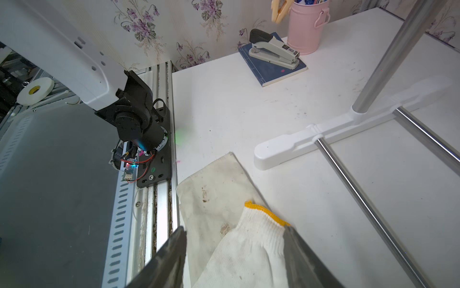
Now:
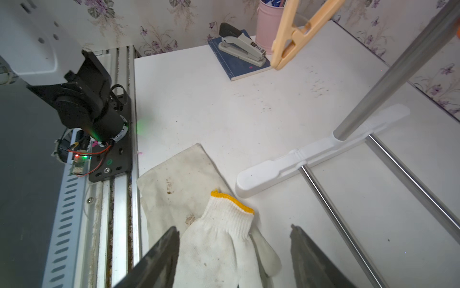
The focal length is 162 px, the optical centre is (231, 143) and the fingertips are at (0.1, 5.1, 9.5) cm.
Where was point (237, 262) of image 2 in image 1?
[273, 279]
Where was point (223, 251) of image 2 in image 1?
[258, 265]
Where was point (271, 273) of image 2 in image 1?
out of view
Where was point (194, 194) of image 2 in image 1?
[228, 203]
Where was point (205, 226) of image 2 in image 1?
[240, 238]
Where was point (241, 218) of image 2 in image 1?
[276, 233]
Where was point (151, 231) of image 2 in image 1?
[190, 239]
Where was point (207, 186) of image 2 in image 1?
[241, 196]
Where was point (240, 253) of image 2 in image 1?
[276, 269]
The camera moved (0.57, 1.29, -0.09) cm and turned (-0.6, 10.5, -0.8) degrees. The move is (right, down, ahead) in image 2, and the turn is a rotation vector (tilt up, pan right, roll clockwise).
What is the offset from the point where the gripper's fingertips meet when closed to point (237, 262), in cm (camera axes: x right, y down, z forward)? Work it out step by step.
Same point in image 1: (273, 279)
Lens distortion: small, but non-square pixels can throw off triangulation
Estimated depth ≈ 22.8 cm
Right of the camera ≈ 0.8 cm
Down from the camera ≈ 15.8 cm
Offset = (right, down, depth) - fingertips = (0.8, 15.8, 22.8) - (0.1, 5.1, 9.5) = (0.7, 10.7, 13.3) cm
Would closing now pinch that exact spot? no
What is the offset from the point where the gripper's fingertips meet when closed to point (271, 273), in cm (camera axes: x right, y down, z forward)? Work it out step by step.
Same point in image 1: out of view, so can't triangulate
Estimated depth ≈ 22.6 cm
Right of the camera ≈ 5.6 cm
Down from the camera ≈ 17.0 cm
Offset = (right, down, depth) - fingertips = (5.6, 17.0, 22.6) - (0.1, 5.1, 9.5) = (5.5, 11.9, 13.1) cm
Would closing now pinch that exact spot? no
